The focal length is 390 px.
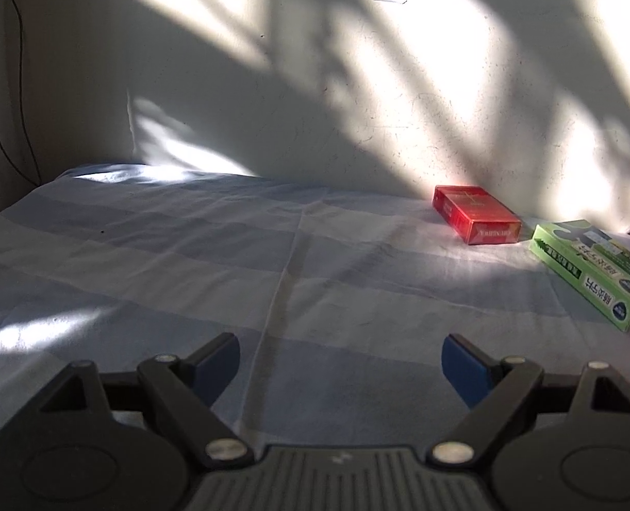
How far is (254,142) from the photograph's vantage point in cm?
41.9

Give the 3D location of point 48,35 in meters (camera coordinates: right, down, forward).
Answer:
(-0.378, -0.302, 0.373)

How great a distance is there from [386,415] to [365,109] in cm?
30.1

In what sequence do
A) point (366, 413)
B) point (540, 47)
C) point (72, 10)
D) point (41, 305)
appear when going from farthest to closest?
point (72, 10), point (540, 47), point (41, 305), point (366, 413)

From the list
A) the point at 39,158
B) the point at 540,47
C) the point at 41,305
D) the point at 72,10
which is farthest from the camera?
the point at 39,158

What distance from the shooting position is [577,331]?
220mm

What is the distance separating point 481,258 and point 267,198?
0.699ft

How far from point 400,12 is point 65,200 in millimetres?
406

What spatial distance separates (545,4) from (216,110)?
0.370m

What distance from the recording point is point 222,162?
0.440m

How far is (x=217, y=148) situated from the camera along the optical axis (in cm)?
43.1

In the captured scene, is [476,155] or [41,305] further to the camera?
[476,155]

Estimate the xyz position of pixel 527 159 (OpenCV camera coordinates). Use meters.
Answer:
(0.225, -0.103, 0.357)

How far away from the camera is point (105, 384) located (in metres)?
0.088

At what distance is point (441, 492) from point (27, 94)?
2.165ft

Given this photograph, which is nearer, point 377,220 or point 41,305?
point 41,305

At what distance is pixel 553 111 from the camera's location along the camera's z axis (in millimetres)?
321

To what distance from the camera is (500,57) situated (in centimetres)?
30.8

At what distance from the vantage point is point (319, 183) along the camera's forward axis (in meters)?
0.428

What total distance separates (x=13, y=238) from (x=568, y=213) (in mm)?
602

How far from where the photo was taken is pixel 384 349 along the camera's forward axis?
0.699 ft

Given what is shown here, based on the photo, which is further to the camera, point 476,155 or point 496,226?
point 476,155

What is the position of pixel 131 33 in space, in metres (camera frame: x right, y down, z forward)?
(-0.223, -0.262, 0.365)
